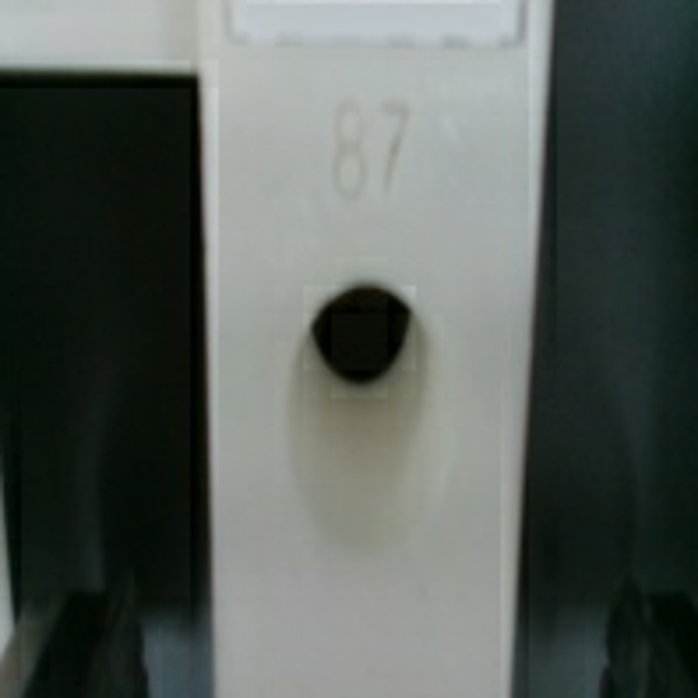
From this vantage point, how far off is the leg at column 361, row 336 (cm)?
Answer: 8.1 cm
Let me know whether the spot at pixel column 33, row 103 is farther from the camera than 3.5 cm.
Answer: yes
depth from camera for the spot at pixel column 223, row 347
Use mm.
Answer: 55 mm
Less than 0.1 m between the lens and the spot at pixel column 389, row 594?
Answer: yes
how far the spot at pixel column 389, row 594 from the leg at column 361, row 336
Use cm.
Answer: 2.8 cm
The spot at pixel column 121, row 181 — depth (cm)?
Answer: 8.0 cm
